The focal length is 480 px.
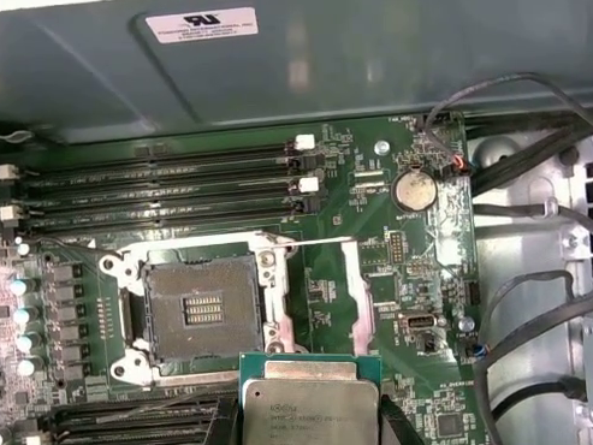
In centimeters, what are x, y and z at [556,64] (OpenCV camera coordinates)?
(10.8, -6.6, 20.4)

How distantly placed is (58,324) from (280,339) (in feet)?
0.384

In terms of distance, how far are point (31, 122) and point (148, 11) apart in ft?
0.396

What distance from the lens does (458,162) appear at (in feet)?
0.763

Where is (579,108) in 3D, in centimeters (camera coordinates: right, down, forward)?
(13.5, -5.4, 23.4)

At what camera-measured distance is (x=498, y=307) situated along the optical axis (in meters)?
0.261

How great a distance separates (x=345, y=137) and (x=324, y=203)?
0.036 metres

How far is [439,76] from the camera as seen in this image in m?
0.204

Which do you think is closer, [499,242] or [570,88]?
[570,88]

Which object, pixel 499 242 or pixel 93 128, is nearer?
pixel 93 128

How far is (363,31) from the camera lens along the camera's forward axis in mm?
154

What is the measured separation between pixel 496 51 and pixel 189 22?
0.376 ft

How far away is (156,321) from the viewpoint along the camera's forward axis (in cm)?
24.1

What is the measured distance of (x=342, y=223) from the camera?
24.8 centimetres

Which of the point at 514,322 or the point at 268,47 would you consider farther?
the point at 514,322

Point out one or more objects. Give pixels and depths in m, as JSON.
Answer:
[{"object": "socket", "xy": [201, 310], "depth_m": 0.242}, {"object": "cpu", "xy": [310, 437], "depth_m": 0.143}, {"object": "motherboard", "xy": [381, 270], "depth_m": 0.247}]

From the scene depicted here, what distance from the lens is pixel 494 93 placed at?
234 mm

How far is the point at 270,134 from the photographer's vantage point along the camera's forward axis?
0.247 metres
